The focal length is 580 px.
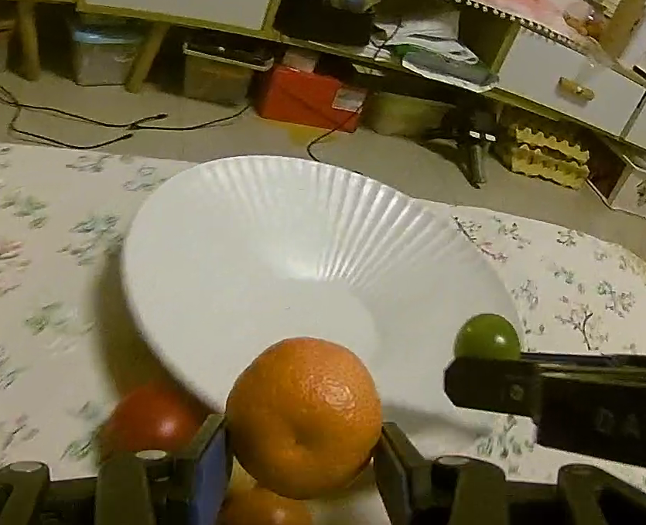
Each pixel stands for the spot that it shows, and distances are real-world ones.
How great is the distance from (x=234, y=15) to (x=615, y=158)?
114.1cm

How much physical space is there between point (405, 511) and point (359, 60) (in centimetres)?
117.0

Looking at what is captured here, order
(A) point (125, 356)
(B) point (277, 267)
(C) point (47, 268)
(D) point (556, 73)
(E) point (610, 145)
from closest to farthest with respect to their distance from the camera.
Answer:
(A) point (125, 356), (C) point (47, 268), (B) point (277, 267), (D) point (556, 73), (E) point (610, 145)

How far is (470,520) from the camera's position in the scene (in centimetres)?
7.8

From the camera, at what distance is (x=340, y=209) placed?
1.166 ft

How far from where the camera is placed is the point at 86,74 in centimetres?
109.6

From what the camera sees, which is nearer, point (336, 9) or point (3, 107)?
point (3, 107)

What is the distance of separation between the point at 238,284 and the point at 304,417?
0.583 feet

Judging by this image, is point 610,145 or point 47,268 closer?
point 47,268

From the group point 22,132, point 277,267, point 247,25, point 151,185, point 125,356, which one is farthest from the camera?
point 247,25

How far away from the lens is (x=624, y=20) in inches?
49.35

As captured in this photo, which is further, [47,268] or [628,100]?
[628,100]

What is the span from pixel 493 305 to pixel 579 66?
1.204m

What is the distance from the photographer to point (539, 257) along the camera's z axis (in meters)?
0.448

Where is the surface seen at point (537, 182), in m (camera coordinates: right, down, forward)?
(0.579, -0.222, 1.477)

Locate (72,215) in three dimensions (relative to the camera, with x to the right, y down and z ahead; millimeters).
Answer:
(-144, -29, 311)

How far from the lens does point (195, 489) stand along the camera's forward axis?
0.101 metres

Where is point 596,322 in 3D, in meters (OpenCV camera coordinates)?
(0.211, 0.044, 0.406)

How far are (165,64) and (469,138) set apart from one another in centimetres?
70.8

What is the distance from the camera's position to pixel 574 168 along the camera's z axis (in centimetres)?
149.1

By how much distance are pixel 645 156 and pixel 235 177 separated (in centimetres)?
160.3

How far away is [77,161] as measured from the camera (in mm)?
347

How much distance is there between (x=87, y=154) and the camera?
35.6 centimetres
